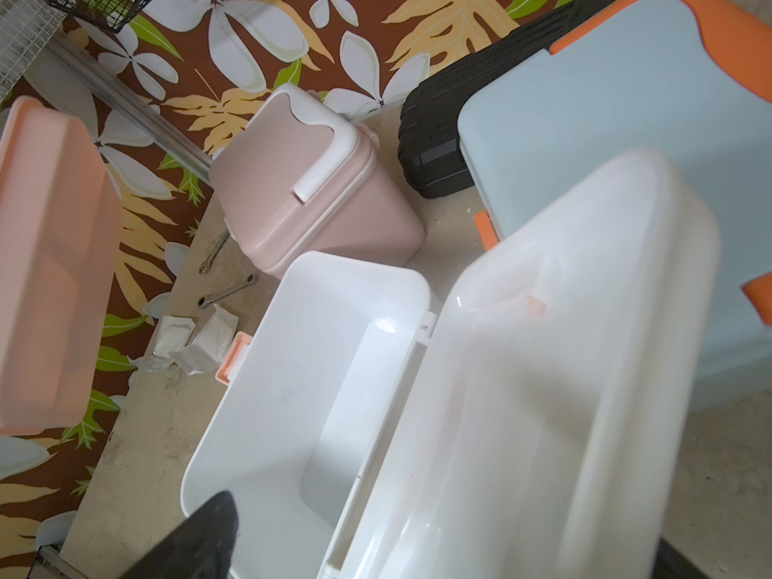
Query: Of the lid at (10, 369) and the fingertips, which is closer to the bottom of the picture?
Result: The fingertips.
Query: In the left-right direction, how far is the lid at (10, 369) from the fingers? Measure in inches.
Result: Left 9.8 in.
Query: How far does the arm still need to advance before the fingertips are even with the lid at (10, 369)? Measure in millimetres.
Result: ~115 mm.
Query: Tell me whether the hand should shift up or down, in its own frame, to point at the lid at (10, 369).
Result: Down.
